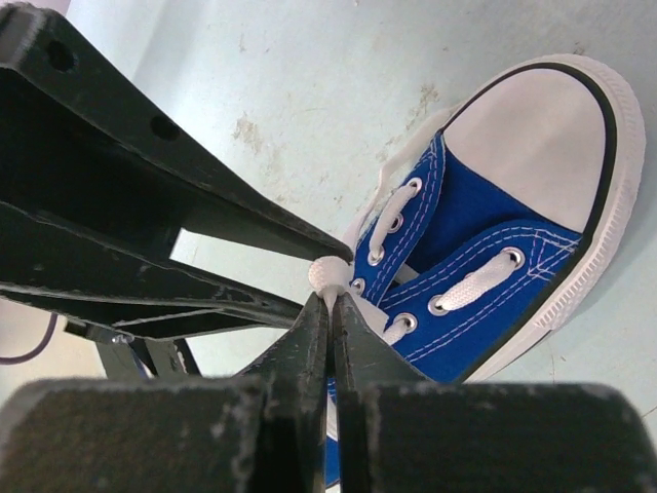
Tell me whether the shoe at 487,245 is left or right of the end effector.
right

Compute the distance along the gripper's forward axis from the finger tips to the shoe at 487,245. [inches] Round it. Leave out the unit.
1

